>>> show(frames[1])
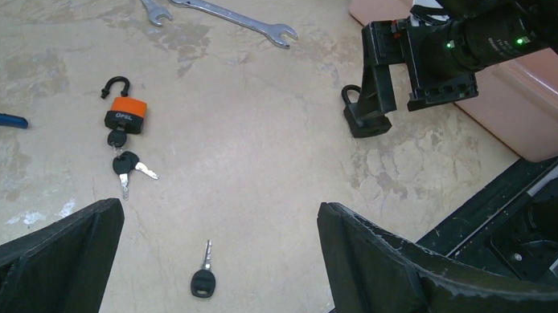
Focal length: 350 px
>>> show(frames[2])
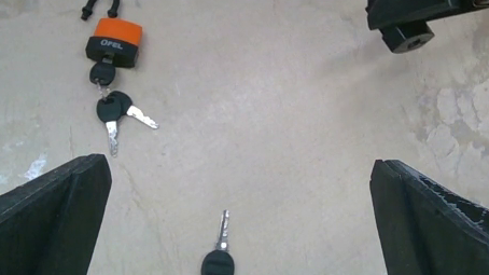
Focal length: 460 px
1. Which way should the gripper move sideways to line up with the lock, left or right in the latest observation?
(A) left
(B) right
A
